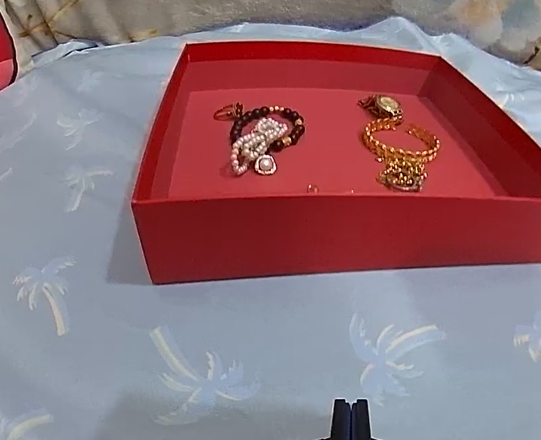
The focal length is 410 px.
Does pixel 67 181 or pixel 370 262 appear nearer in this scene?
pixel 370 262

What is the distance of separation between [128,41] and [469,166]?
45.2cm

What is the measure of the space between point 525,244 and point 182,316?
0.18 metres

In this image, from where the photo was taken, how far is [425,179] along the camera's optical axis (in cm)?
27.1

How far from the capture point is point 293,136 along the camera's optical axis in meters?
0.30

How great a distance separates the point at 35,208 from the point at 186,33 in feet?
1.15

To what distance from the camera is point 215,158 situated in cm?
27.8

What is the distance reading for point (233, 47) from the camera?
1.139 feet

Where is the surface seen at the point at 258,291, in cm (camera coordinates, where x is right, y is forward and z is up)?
(-0.6, 19.1, -3.3)

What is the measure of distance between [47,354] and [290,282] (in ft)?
0.40

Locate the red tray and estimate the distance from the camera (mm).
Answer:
[351, 235], 184 mm

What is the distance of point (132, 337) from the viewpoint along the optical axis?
0.17 meters

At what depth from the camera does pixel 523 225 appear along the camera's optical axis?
0.618 feet

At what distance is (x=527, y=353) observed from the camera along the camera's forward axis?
162 millimetres

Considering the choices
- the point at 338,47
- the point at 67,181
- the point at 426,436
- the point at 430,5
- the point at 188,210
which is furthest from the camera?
the point at 430,5

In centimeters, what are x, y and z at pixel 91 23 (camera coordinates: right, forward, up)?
(-24.8, 47.4, 27.2)

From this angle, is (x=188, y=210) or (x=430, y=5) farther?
(x=430, y=5)

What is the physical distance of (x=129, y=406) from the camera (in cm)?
14.3
